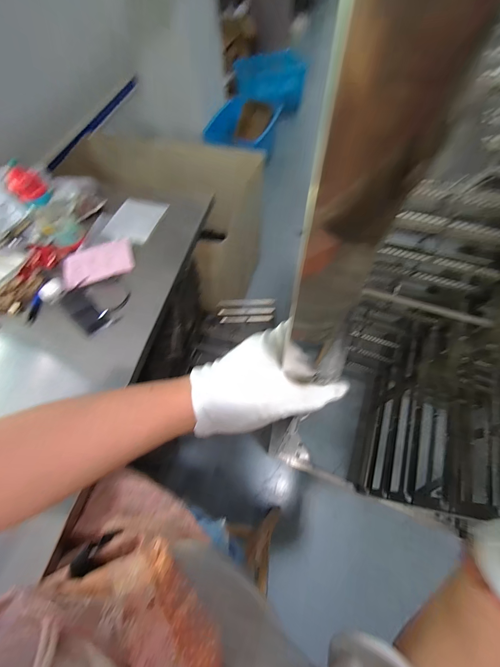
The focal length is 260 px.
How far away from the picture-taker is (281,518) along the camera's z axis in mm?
1114

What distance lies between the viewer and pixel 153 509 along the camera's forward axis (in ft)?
1.570

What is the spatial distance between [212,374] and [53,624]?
20.1 cm

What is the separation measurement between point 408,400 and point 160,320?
0.827 m

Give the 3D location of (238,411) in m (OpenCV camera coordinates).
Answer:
(-0.009, 0.060, 0.200)

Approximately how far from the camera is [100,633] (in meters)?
0.189

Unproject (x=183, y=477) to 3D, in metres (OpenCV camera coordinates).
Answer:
(-0.299, 0.651, 1.180)

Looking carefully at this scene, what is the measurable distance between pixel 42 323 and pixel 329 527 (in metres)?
1.260

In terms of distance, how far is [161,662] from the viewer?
177mm

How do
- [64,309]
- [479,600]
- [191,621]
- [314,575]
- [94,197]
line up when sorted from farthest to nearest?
1. [314,575]
2. [94,197]
3. [64,309]
4. [479,600]
5. [191,621]

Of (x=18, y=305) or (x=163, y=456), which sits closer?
(x=18, y=305)

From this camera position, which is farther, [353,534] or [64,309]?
[353,534]

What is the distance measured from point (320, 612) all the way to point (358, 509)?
384mm

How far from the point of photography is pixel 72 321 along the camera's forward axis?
2.061 feet

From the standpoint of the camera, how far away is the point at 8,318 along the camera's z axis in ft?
2.106

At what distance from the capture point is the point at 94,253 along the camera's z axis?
722 millimetres

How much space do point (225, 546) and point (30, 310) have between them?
68.6 centimetres

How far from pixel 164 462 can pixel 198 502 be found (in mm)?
239

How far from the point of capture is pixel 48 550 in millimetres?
407

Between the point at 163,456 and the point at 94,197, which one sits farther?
the point at 163,456

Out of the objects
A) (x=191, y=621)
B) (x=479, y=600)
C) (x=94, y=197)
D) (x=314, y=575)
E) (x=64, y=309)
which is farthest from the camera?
(x=314, y=575)

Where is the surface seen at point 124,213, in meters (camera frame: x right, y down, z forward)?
(-0.375, -0.359, 0.778)

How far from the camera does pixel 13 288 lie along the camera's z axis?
0.668 meters
